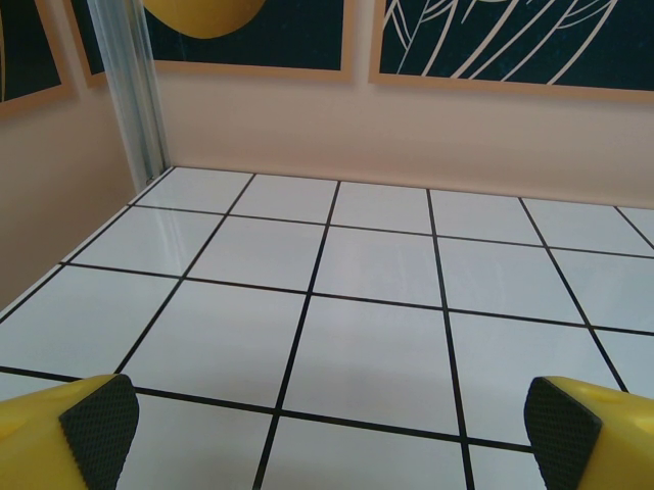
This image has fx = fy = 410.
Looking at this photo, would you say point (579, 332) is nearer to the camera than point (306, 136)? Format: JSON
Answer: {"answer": true}
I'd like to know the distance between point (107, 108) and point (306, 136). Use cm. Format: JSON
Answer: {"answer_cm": 21.9}
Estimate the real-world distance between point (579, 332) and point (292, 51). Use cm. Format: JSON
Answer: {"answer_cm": 37.5}
